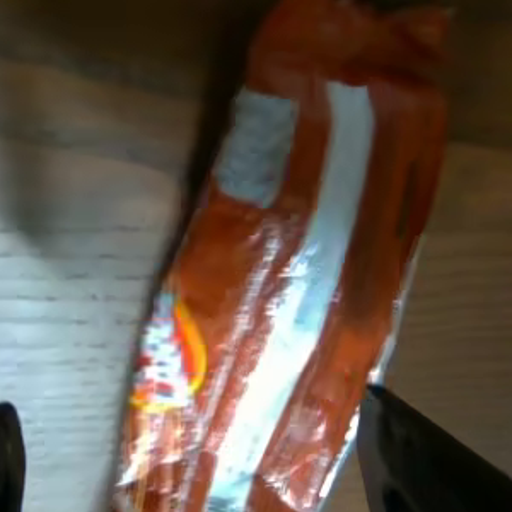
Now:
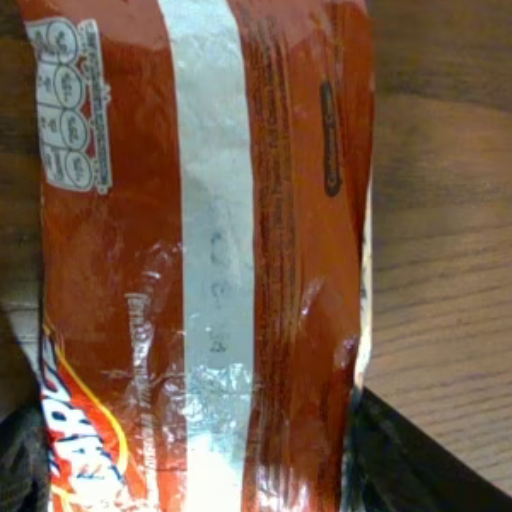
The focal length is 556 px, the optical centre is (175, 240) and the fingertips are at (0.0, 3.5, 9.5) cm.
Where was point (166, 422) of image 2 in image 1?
[240, 363]
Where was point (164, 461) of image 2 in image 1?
[227, 391]
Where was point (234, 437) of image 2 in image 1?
[285, 382]
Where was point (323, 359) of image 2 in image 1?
[358, 338]
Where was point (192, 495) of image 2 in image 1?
[237, 419]
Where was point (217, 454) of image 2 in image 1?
[268, 392]
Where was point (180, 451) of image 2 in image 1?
[241, 385]
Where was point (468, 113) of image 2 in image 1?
out of view
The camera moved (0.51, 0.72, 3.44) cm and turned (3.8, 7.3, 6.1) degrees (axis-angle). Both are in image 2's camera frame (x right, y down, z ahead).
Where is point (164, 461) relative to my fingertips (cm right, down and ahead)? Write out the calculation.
Match in image 1: (227, 391)
Lens distortion: small
With the camera's turn undone = (227, 391) rotated by (-3.8, -7.3, -6.1) degrees = (174, 428)
Shift in y = 428 - 461 = -33 px
Pixels from centre = 428 - 240 = 188 px
Depth = (focal length · move down - pixels from centre · move ahead) / shift = (556 · 0.72 - 188 · 3.44) / (-33) = (400.32 - 646.72) / (-33) = -246.4 / (-33) = 7.5 cm
Right of the camera = (x - centre x) · depth / focal length = (164 - 175) · 7.5 / 556 = -0.1 cm
Down from the camera = (y - centre y) · depth / focal length = (461 - 240) · 7.5 / 556 = 3.0 cm
Offset = (right, down, depth) - fingertips = (-0.1, 3.0, 7.5) - (0.0, 3.5, 9.5) = (-0.1, -0.5, -2.0) cm
Between the fingers? maybe
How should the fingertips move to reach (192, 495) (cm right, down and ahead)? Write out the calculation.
Match in image 1: (237, 419)
Lens distortion: small
With the camera's turn undone = (237, 419) rotated by (-3.8, -7.3, -6.1) degrees = (188, 455)
Shift in y = 455 - 495 = -40 px
Pixels from centre = 455 - 240 = 215 px
Depth = (focal length · move down - pixels from centre · move ahead) / shift = (556 · 0.72 - 215 · 3.44) / (-40) = (400.32 - 739.6) / (-40) = -339.28 / (-40) = 8.5 cm
Right of the camera = (x - centre x) · depth / focal length = (192 - 175) · 8.5 / 556 = 0.3 cm
Down from the camera = (y - centre y) · depth / focal length = (495 - 240) · 8.5 / 556 = 3.9 cm
Offset = (right, down, depth) - fingertips = (0.3, 3.9, 8.5) - (0.0, 3.5, 9.5) = (0.3, 0.4, -1.0) cm
Between the fingers? yes
